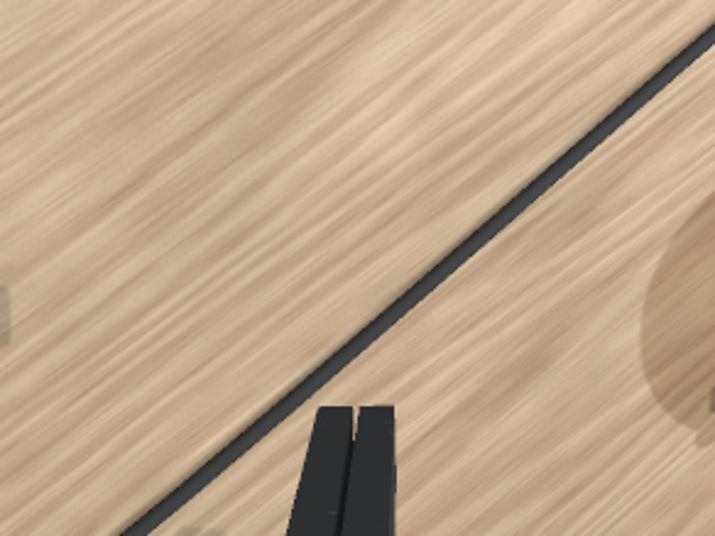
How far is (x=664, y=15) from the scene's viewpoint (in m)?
0.24

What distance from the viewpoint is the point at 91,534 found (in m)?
0.23

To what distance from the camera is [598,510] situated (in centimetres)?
29.2

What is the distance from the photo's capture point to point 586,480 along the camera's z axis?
0.29 metres

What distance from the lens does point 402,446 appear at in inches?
10.17
